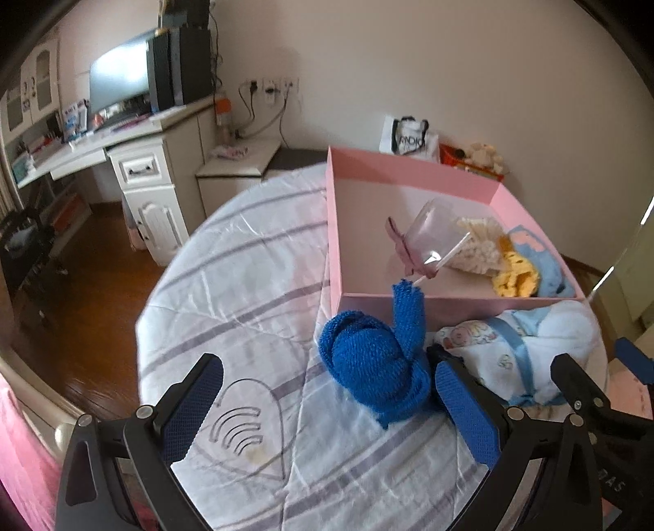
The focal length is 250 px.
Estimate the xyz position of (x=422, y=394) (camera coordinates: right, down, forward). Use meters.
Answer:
(0.053, 0.061, 0.129)

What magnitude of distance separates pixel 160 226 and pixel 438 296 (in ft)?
3.663

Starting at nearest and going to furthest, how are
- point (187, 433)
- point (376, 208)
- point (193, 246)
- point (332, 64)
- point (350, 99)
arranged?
point (187, 433) → point (193, 246) → point (376, 208) → point (332, 64) → point (350, 99)

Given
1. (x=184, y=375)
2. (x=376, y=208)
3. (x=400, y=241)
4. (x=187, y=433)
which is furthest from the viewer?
(x=376, y=208)

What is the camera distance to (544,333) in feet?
0.420

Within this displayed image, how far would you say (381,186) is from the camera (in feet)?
1.115

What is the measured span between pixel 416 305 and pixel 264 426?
4.72 inches

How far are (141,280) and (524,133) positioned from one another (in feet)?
7.194

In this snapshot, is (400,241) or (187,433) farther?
(400,241)

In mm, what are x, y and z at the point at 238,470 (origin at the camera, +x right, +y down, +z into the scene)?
(-56, 115, 123)

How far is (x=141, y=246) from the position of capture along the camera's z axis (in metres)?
1.084

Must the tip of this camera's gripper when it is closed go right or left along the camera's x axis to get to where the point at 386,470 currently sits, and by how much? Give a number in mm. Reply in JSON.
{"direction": "right", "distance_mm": 38}

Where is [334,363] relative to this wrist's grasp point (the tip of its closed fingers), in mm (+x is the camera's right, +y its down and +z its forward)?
(4, 10, 15)

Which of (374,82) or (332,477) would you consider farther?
(374,82)

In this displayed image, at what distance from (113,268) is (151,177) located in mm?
714

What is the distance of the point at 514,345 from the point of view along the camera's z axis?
141 mm

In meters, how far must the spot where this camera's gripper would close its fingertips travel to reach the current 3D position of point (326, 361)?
0.024

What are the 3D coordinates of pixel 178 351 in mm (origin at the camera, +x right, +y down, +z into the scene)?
(-115, 50, 168)

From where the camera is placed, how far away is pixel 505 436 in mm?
54

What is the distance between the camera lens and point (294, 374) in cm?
16.9

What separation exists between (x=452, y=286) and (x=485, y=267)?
4.0cm

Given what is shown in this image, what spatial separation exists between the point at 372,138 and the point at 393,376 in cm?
126.3

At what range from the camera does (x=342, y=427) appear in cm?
14.8

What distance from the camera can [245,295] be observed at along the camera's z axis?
20.6cm

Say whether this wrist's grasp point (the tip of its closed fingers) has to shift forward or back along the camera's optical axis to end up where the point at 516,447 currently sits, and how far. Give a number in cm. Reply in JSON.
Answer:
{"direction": "back", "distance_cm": 8.4}

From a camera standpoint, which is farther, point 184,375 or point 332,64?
point 332,64

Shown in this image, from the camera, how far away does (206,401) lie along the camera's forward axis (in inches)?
3.37
